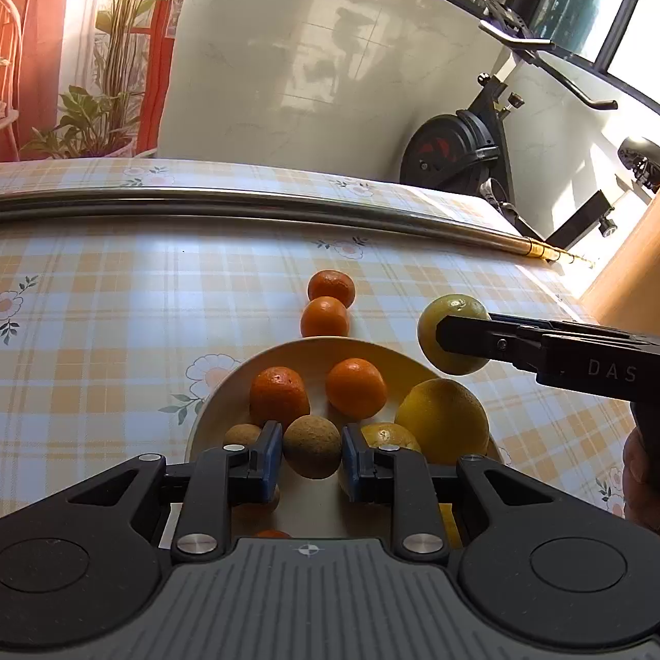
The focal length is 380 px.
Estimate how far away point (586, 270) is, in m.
0.587
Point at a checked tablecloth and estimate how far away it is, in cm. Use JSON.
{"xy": [86, 327], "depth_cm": 23.3}
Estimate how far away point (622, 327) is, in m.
0.464
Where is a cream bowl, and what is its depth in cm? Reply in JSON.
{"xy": [214, 411], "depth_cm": 19.6}
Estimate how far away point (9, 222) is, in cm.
27.0
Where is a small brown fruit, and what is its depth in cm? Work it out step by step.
Position in the image: (312, 446)
Edges: (310, 479), (313, 415)
Size in pixels = √((313 - 310)² + (479 - 415)²) = 64 px
Physical size ≈ 2.4 cm
Depth = focal length × physical size / size in pixels = 380 × 2.4 / 64 = 14.2 cm
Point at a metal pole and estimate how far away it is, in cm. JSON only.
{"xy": [214, 206], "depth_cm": 34.1}
